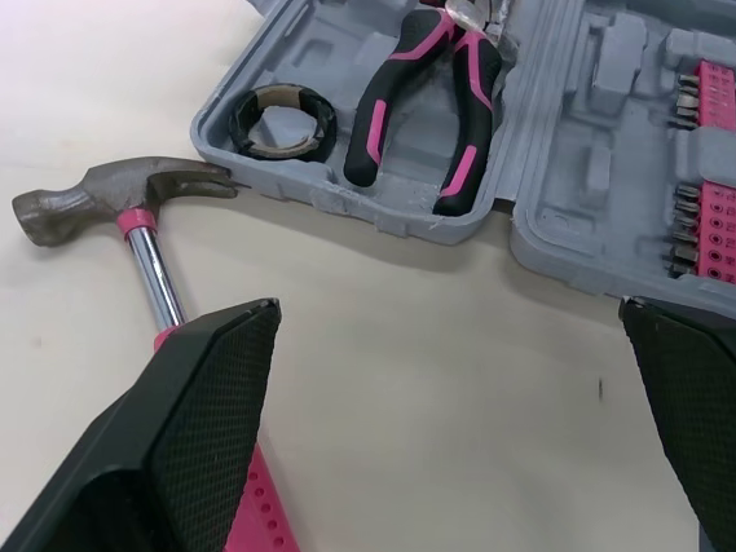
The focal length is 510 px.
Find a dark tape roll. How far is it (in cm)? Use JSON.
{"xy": [243, 124], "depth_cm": 20.6}
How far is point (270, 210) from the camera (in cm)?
19.9
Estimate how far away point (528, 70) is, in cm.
23.0
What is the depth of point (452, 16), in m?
0.235
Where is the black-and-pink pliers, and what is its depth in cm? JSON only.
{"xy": [392, 98], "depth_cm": 21.0}
